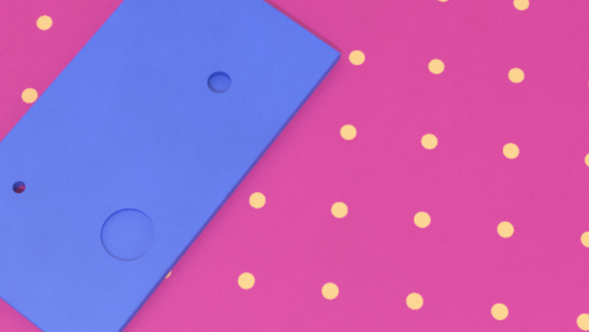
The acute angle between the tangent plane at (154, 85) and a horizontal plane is 0°.
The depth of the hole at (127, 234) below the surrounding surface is 3 mm.
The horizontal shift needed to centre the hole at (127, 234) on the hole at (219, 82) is 93 mm.
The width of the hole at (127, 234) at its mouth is 27 mm.
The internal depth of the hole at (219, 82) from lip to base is 6 mm.
